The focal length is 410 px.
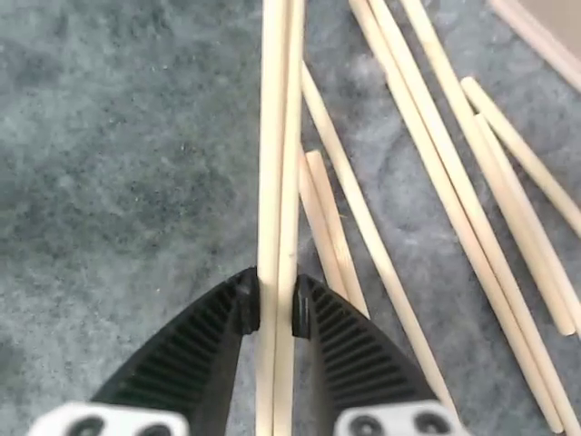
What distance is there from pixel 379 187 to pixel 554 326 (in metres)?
0.086

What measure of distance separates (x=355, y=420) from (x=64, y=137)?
136 millimetres

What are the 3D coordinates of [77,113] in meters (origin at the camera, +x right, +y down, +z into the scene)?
(-0.079, -0.038, 0.147)

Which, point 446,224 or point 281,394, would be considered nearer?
point 281,394

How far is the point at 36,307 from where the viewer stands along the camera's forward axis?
15.0 centimetres

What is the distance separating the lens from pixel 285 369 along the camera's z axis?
130 millimetres

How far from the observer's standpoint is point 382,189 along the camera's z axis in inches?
6.01

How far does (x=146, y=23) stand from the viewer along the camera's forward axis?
14.7 cm

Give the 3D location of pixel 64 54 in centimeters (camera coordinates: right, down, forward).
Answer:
(-8.4, -5.9, 14.7)

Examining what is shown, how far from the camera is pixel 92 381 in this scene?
0.500 feet

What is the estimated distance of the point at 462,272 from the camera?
15.5 centimetres

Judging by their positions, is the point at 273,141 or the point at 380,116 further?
the point at 380,116

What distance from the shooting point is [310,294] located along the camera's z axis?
117 millimetres

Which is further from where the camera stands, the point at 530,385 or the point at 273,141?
the point at 530,385

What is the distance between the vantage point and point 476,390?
0.517 ft

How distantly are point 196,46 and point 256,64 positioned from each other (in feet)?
0.073

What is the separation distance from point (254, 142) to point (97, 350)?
0.096m

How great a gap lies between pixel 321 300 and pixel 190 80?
92 millimetres

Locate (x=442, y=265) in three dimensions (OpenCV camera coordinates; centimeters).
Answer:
(5.4, 1.8, 15.5)

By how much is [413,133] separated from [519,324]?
0.264 feet

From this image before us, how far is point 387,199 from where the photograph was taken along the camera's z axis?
153mm
